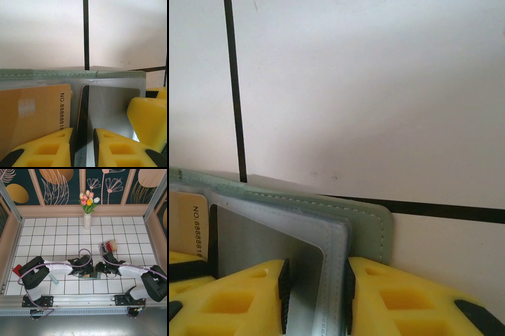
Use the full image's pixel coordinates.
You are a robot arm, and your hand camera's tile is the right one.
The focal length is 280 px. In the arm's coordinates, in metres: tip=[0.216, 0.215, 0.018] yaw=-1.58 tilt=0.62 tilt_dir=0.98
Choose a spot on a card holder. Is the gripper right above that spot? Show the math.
Card holder: at (366, 224)
Where the gripper would land: (318, 271)
Offset right in the image: about 0.014 m
Offset up in the image: about 0.016 m
Image right, in the arm's axes = (cos(yaw), sin(yaw)) = (cos(-1.58), sin(-1.58)) = (-0.009, -1.000)
Image up, in the arm's axes = (-sin(yaw), cos(yaw)) = (1.000, -0.009)
Move = offset right * image right + offset up * image up = 0.014 * (-0.009, -1.000) + 0.016 * (1.000, -0.009) = (0.016, -0.014) m
Goal = tip + move = (0.216, 0.215) + (0.016, -0.014) = (0.232, 0.201) m
Length of the move = sqrt(0.016^2 + (-0.014)^2) = 0.021 m
Lined up (within 0.02 m)? 0.021 >= 0.02, so no
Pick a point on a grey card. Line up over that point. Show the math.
Grey card: at (254, 241)
Where the gripper would land: (318, 271)
Offset right in the image: about -0.031 m
Offset up in the image: about 0.004 m
Image right, in the arm's axes = (cos(yaw), sin(yaw)) = (cos(-1.58), sin(-1.58)) = (-0.009, -1.000)
Image up, in the arm's axes = (-sin(yaw), cos(yaw)) = (1.000, -0.009)
Move = offset right * image right + offset up * image up = -0.031 * (-0.009, -1.000) + 0.004 * (1.000, -0.009) = (0.004, 0.031) m
Goal = tip + move = (0.216, 0.215) + (0.004, 0.031) = (0.220, 0.246) m
Length of the move = sqrt(0.004^2 + 0.031^2) = 0.031 m
Already lined up (within 0.02 m)? 0.031 >= 0.02, so no
